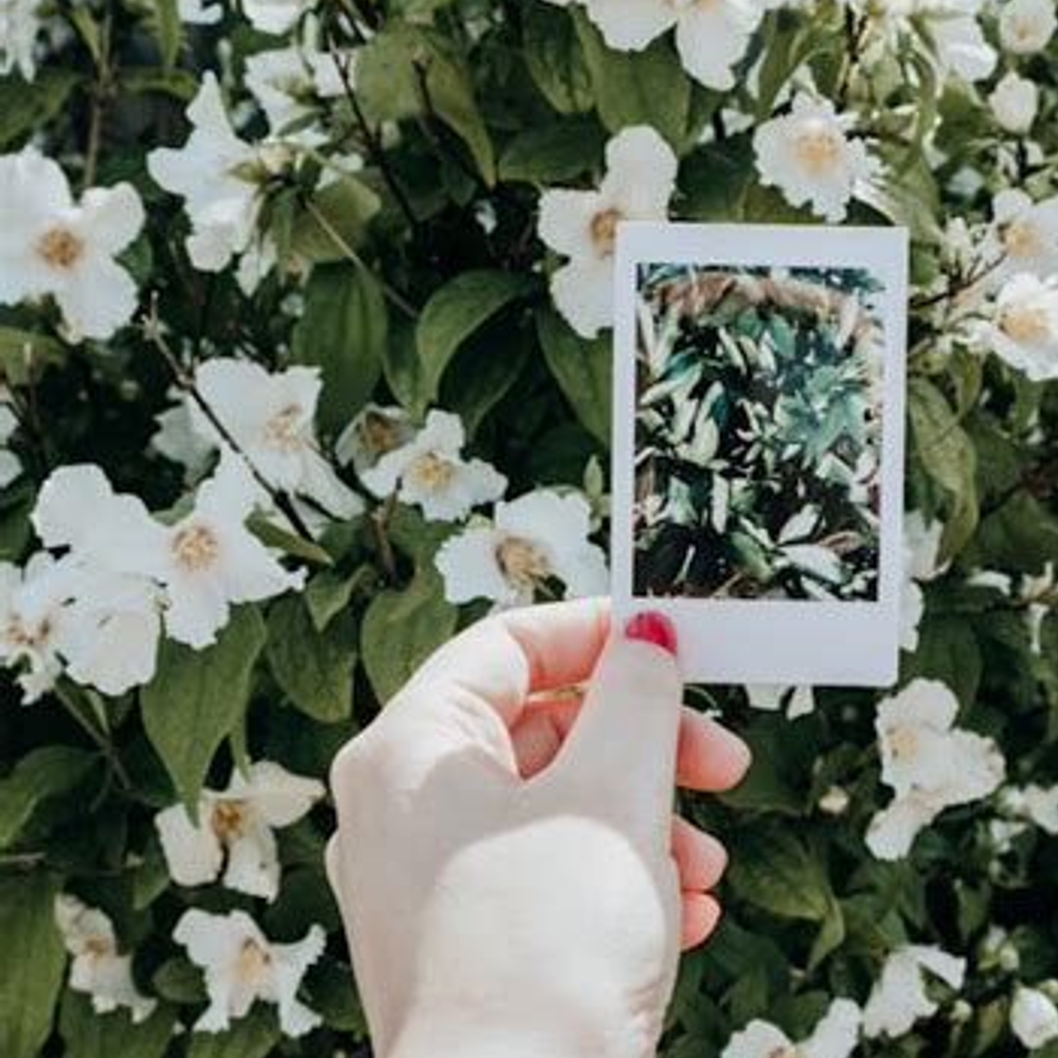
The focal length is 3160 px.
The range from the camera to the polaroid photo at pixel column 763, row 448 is 58.9cm.
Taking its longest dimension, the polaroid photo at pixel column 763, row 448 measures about 8.6cm.
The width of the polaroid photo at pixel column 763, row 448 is 5.3cm.
